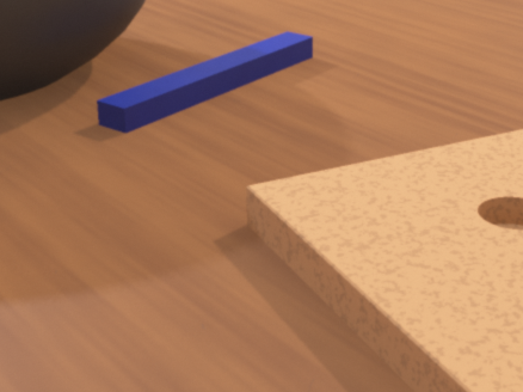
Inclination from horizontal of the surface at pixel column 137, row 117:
90 degrees
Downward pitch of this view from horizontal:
25 degrees
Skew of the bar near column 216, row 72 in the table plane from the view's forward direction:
39 degrees
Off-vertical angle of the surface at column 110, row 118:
0 degrees
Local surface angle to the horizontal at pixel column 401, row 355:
90 degrees
